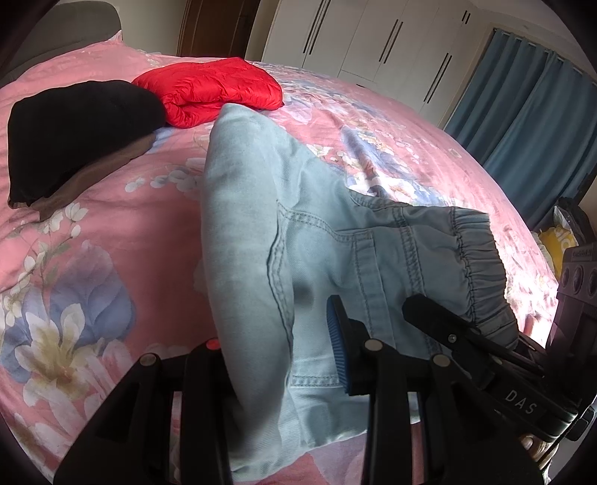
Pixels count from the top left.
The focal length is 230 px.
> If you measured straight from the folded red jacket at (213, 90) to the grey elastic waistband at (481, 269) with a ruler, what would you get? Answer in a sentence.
distance from the folded red jacket at (213, 90) to the grey elastic waistband at (481, 269) is roughly 38.2 centimeters
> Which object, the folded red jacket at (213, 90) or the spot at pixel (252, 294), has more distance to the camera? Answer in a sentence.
Comparing the spot at pixel (252, 294) and the folded red jacket at (213, 90), the more distant object is the folded red jacket at (213, 90).
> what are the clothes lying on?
they're on a bed with a pink floral cover.
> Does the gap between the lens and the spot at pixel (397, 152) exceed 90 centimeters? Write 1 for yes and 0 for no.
0
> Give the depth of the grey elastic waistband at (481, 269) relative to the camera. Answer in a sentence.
The grey elastic waistband at (481, 269) has a depth from the camera of 11.3 centimeters.
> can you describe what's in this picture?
a black gripper is at a pair of light blue pants with an elastic waist, with a red folded item and a dark folded item behind them and white cabinets and a blue curtain further back.
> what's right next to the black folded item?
a puffy red folded item is right next to it.
